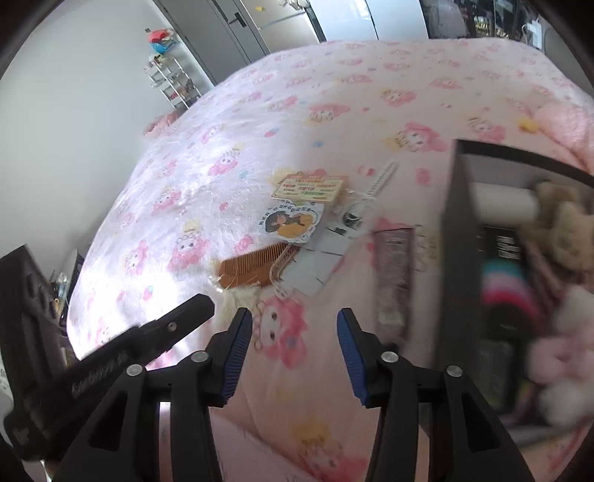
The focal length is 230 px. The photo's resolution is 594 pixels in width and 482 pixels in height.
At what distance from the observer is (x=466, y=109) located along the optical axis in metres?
0.28

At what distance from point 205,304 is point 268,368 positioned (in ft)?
0.39

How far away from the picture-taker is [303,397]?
19.2 cm

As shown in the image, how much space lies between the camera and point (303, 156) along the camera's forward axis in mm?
357

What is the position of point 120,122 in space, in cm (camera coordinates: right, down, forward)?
(-156.2, -118.7, 136.2)

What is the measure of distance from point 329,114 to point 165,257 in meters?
0.42

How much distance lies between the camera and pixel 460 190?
0.15 metres

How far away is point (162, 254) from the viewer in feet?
1.20

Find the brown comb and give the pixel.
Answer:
(256,267)

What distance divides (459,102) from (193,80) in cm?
261.4

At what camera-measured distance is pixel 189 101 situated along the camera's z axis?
1.76 metres

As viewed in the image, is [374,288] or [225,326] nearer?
[374,288]

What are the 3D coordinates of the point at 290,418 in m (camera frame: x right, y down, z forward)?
(-0.004, 0.164, 0.185)

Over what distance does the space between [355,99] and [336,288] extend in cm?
41.3

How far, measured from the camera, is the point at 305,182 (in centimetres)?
32.5

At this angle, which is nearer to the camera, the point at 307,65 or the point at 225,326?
the point at 225,326

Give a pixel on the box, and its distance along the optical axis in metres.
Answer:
(454, 259), 0.162 metres

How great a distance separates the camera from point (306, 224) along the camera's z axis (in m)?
0.29

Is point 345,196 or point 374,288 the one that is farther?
point 345,196
